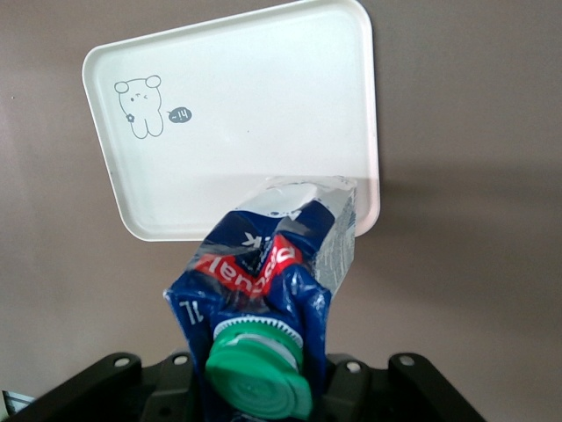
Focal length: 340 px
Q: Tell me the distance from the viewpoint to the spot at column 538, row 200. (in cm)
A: 30.1cm.
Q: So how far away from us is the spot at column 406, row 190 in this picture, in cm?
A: 33.0cm.
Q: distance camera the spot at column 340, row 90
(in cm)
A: 31.5cm.
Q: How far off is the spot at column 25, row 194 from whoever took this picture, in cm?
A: 46.7cm.
